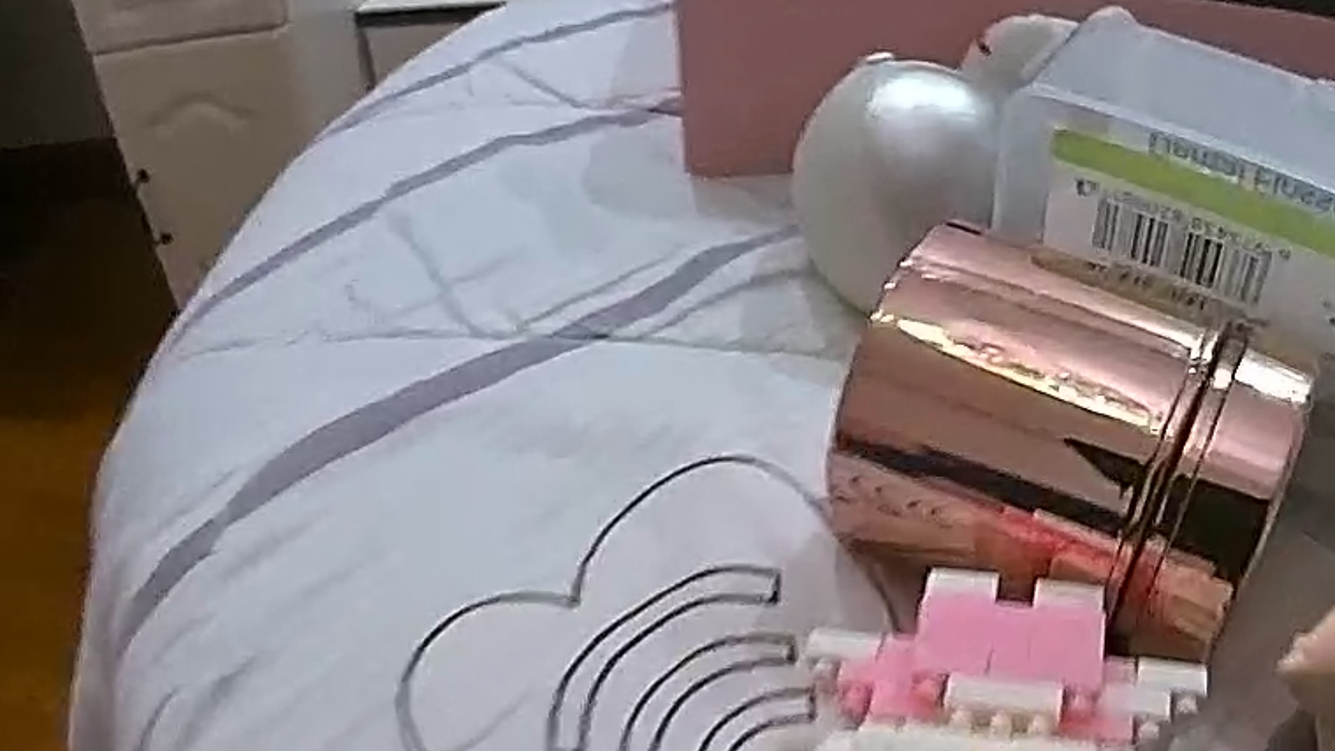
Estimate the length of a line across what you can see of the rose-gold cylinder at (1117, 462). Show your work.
True size ≈ 5.0 cm
Opposite edges: (852, 364), (1271, 519)
Size in pixels = √((1271 − 852)² + (519 − 364)²) = 447 px
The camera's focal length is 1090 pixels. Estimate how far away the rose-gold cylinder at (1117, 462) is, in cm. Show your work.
Distance from the camera = focal length × true size ÷ size in pixels = 1090 × 5.0 ÷ 447 = 12.2 cm
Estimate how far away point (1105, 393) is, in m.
0.115
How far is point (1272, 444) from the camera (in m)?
0.110
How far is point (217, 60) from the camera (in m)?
1.010
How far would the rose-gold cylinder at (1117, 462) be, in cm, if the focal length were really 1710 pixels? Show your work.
Distance from the camera = focal length × true size ÷ size in pixels = 1710 × 5.0 ÷ 447 = 19.1 cm
